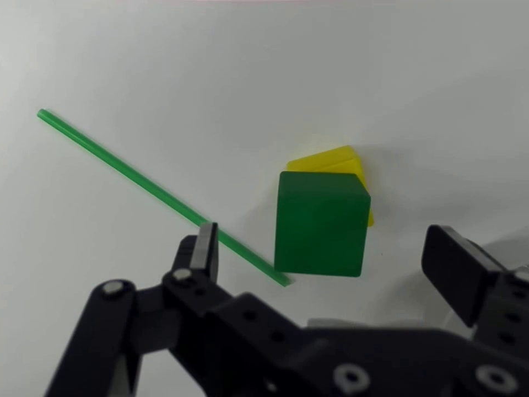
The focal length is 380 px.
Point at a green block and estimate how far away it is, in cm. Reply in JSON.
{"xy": [322, 199], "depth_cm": 20.3}
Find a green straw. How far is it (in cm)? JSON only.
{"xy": [53, 120], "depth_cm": 30.7}
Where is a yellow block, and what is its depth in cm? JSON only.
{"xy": [336, 160], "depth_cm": 25.4}
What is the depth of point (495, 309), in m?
0.09
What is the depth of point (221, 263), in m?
0.33
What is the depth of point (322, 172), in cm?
24.7
